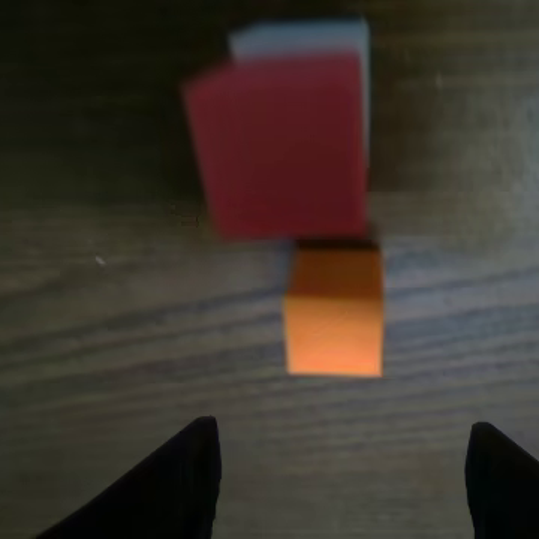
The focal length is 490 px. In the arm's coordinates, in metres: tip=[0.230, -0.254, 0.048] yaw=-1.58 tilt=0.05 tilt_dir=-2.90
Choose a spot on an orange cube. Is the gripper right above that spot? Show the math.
Orange cube: at (334, 312)
Where the gripper would land: (344, 339)
Offset right in the picture ≈ -0.002 m
Offset up in the picture ≈ 0.009 m
Picture right, in the arm's axes = (cos(yaw), sin(yaw)) = (cos(-1.58), sin(-1.58)) = (-0.009, -1.000)
Picture up, in the arm's axes = (-sin(yaw), cos(yaw)) = (1.000, -0.009)
Move = offset right × picture right + offset up × picture up = -0.002 × (-0.009, -1.000) + 0.009 × (1.000, -0.009) = (0.009, 0.002) m
New position = tip + move = (0.230, -0.254) + (0.009, 0.002) = (0.239, -0.252) m
Length of the move = √(0.009² + 0.002²) = 0.009 m
Lined up (within 0.02 m)? 0.009 < 0.02, so yes
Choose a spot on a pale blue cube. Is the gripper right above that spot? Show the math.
Pale blue cube: at (303, 36)
Where the gripper would land: (344, 339)
Offset right in the picture ≈ -0.009 m
Offset up in the picture ≈ 0.071 m
Picture right, in the arm's axes = (cos(yaw), sin(yaw)) = (cos(-1.58), sin(-1.58)) = (-0.009, -1.000)
Picture up, in the arm's axes = (-sin(yaw), cos(yaw)) = (1.000, -0.009)
Move = offset right × picture right + offset up × picture up = -0.009 × (-0.009, -1.000) + 0.071 × (1.000, -0.009) = (0.071, 0.008) m
New position = tip + move = (0.230, -0.254) + (0.071, 0.008) = (0.301, -0.246) m
Length of the move = √(0.071² + 0.008²) = 0.071 m
Lined up (within 0.02 m)? 0.071 ≥ 0.02, so no
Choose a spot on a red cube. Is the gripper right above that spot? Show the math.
Red cube: at (280, 142)
Where the gripper would land: (344, 339)
Offset right in the picture ≈ -0.008 m
Offset up in the picture ≈ 0.059 m
Picture right, in the arm's axes = (cos(yaw), sin(yaw)) = (cos(-1.58), sin(-1.58)) = (-0.009, -1.000)
Picture up, in the arm's axes = (-sin(yaw), cos(yaw)) = (1.000, -0.009)
Move = offset right × picture right + offset up × picture up = -0.008 × (-0.009, -1.000) + 0.059 × (1.000, -0.009) = (0.059, 0.007) m
New position = tip + move = (0.230, -0.254) + (0.059, 0.007) = (0.289, -0.247) m
Length of the move = √(0.059² + 0.007²) = 0.059 m
Lined up (within 0.02 m)? 0.059 ≥ 0.02, so no
